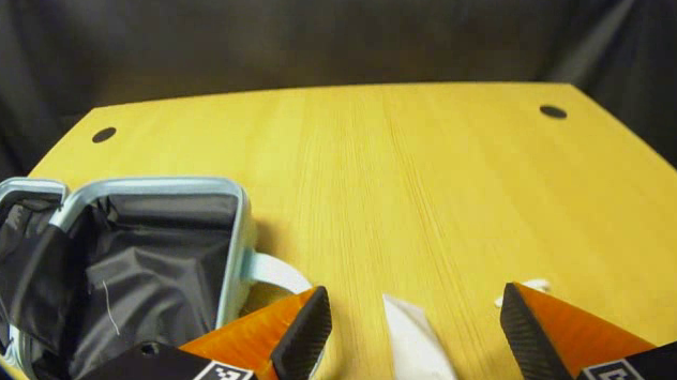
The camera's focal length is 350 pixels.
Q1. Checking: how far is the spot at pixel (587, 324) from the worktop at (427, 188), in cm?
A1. around 30 centimeters

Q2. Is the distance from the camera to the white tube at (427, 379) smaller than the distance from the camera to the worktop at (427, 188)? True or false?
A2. true

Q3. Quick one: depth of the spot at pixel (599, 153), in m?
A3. around 0.39 meters

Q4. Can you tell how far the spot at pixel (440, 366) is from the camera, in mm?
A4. around 203 millimeters

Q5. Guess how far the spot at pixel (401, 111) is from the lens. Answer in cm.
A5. around 54 centimeters

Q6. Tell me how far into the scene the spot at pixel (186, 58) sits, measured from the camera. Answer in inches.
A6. around 24 inches

